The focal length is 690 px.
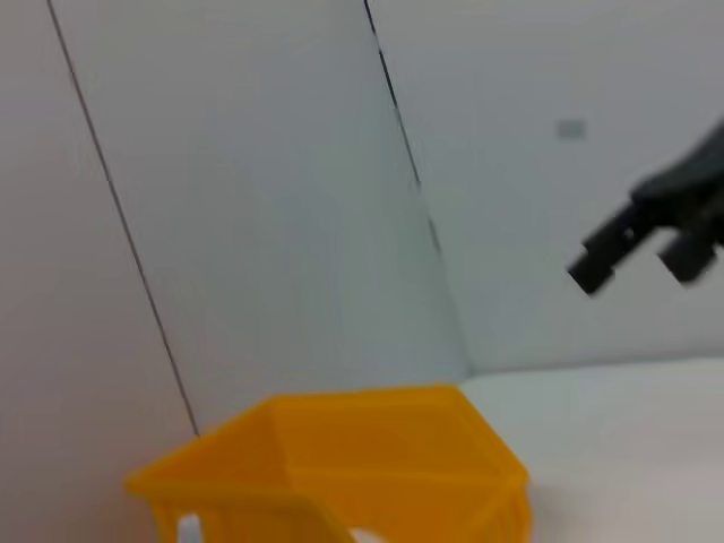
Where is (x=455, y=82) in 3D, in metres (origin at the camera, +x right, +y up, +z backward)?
(0.115, 0.220, -0.791)

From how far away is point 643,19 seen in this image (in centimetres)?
66.4

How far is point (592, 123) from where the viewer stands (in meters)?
0.716

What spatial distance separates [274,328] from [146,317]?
132 millimetres

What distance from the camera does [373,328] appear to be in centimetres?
75.5

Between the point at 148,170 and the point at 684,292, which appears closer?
the point at 148,170

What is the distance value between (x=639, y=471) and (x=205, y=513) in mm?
319

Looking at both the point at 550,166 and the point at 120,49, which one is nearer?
the point at 120,49

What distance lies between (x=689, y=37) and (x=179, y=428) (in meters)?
0.576

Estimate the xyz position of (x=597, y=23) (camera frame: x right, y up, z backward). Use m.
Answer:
(0.241, 0.249, -0.688)

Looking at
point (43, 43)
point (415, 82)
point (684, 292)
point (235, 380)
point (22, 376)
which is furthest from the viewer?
point (415, 82)

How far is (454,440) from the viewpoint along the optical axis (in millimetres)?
448

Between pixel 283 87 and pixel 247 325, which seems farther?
pixel 283 87

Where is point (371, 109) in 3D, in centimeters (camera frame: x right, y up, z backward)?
(2.0, 19.5, -81.4)

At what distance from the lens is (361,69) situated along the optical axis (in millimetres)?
812

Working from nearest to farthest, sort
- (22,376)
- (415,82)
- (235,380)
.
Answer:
(22,376), (235,380), (415,82)

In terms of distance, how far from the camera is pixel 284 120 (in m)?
0.707

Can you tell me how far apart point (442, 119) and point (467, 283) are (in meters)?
0.201

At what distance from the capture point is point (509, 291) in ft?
2.692

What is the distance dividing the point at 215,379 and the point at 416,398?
0.210 m

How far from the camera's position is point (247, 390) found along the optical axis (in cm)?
61.7

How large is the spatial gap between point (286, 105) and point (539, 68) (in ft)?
0.881

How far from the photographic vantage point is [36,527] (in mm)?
473
